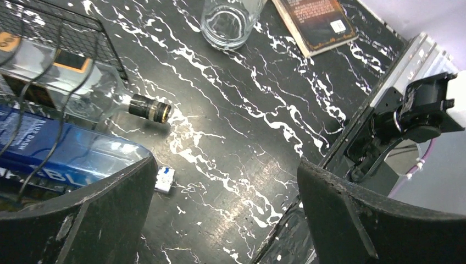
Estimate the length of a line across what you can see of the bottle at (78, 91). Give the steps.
Real size ≈ 7.9 cm
Opposite edges: (71, 114), (89, 58)
Apparent size = √((89 - 71)² + (114 - 58)²) = 59 px
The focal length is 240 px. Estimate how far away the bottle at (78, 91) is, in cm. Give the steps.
Distance from the camera = focal length × real size / apparent size = 240 × 7.9 / 59 = 32.1 cm
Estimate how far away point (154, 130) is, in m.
0.381
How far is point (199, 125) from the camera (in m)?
0.399
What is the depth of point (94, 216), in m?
0.082
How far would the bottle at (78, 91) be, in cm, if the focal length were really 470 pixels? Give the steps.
Distance from the camera = focal length × real size / apparent size = 470 × 7.9 / 59 = 62.9 cm
